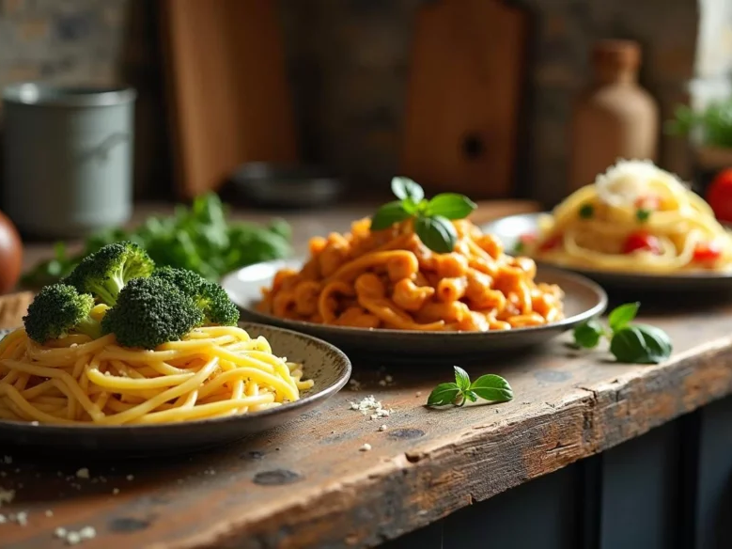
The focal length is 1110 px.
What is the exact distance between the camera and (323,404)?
1.49 metres

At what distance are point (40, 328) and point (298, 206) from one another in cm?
234

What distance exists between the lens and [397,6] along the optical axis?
3.90 meters

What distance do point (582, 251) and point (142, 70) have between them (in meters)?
2.00

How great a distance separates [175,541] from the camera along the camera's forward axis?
1.04 m

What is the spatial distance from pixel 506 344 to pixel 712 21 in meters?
2.01

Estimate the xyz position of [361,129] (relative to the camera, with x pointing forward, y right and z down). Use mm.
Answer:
(4141, -18, -542)

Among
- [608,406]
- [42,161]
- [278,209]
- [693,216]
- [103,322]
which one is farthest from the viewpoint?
[278,209]

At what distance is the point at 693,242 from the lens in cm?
218

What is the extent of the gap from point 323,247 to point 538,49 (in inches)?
79.2

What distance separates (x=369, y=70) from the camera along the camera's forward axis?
406 cm

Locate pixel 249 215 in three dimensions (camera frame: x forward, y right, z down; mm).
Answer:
(3483, -366, -184)

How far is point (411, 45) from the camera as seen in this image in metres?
3.91

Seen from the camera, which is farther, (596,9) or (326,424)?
(596,9)

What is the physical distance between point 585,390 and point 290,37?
2800 mm

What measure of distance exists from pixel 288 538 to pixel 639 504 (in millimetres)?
904

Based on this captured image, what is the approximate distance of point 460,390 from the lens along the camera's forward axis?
1.49 metres

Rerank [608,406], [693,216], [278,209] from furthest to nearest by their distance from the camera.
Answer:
[278,209]
[693,216]
[608,406]

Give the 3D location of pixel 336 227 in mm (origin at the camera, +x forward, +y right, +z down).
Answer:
(3277, -86, -140)

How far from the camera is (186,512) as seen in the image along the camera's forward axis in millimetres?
1116

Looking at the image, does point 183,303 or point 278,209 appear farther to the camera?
point 278,209

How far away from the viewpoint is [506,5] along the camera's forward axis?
11.6ft

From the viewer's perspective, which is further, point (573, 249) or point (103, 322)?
point (573, 249)
